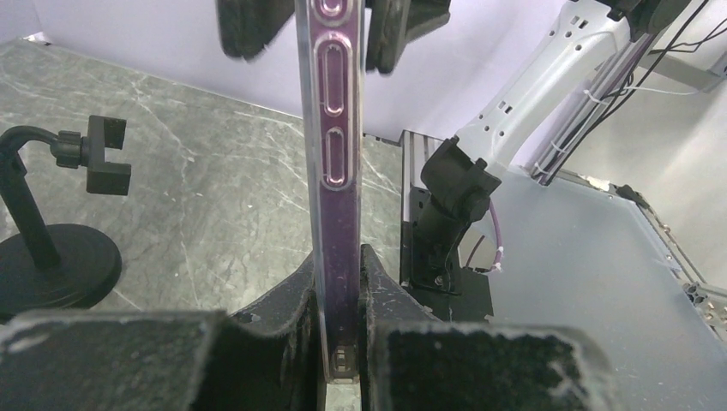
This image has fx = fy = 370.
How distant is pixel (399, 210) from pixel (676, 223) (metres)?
Best guess: 1.021 m.
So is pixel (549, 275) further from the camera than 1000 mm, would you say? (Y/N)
N
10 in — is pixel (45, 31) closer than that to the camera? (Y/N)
N
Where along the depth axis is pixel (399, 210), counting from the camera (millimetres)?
573 mm.
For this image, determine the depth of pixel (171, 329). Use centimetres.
Roughly 3.4 cm.
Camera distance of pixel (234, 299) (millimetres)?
Roughly 392 mm from the viewpoint.
